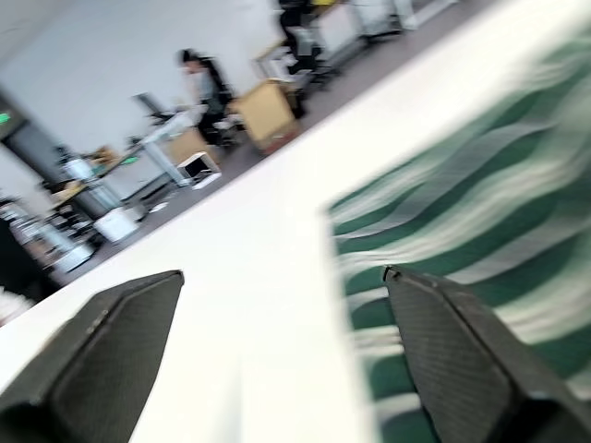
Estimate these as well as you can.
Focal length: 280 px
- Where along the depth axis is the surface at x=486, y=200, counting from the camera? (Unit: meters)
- approximately 0.135 m
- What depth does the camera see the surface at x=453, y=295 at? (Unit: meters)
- approximately 0.068 m
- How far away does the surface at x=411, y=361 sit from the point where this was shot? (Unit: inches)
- approximately 3.4 in
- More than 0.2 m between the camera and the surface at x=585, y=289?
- nope
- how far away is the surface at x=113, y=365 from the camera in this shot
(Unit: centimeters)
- approximately 6.2 cm
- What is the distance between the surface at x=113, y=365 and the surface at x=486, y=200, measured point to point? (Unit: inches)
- approximately 6.3 in
